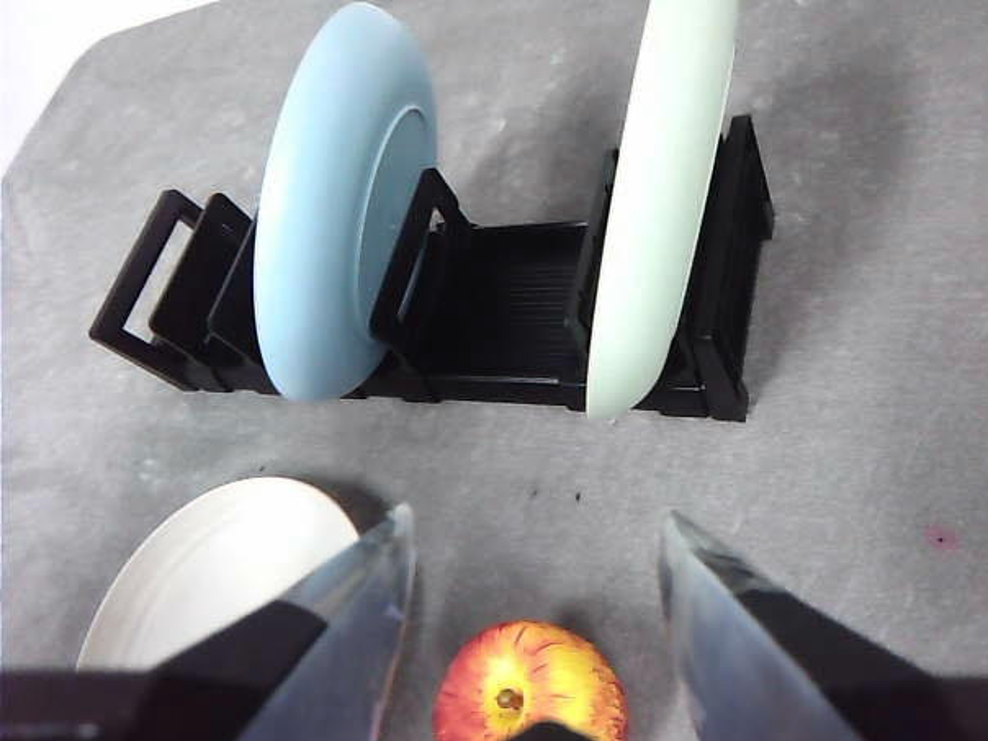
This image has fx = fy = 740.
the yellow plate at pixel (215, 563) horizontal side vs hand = left
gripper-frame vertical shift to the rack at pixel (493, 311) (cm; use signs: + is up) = -4.3
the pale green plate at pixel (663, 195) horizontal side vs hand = right
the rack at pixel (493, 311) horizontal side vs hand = left
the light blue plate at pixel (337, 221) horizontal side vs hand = left
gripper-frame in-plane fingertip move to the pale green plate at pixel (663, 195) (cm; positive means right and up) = [3.8, 4.7]
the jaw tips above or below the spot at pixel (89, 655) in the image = above
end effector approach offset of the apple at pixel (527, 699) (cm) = 10.0
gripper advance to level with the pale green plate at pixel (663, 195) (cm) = 11.3
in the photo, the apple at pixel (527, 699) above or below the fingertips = below
